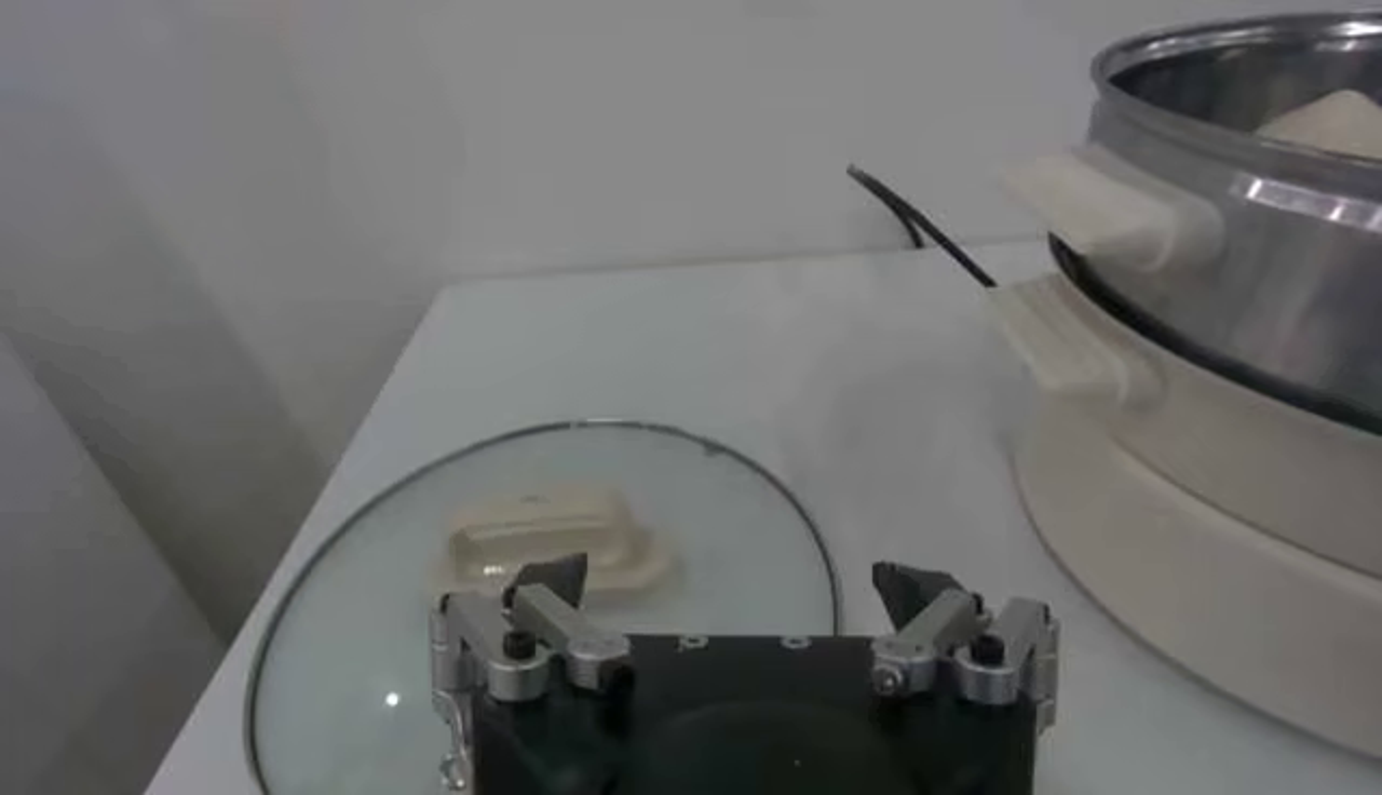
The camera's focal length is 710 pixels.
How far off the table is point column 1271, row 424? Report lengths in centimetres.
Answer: Relative to the table, the height of point column 1271, row 424 is 14.0 centimetres.
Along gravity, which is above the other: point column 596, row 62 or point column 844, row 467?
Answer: The one that's higher is point column 596, row 62.
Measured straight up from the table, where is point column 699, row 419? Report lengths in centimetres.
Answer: Point column 699, row 419 is 0.0 centimetres above the table.
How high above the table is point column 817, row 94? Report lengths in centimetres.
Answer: Relative to the table, the height of point column 817, row 94 is 14.6 centimetres.
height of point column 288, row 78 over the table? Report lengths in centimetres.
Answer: Relative to the table, the height of point column 288, row 78 is 18.5 centimetres.
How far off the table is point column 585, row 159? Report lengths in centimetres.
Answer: Measured up from the table, point column 585, row 159 is at 10.4 centimetres.
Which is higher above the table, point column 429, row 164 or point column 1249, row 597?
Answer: The one that's higher is point column 429, row 164.
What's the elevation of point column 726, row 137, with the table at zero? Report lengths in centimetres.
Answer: Relative to the table, the height of point column 726, row 137 is 11.5 centimetres.
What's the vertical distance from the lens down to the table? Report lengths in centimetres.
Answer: The camera is 30.0 centimetres above the table.
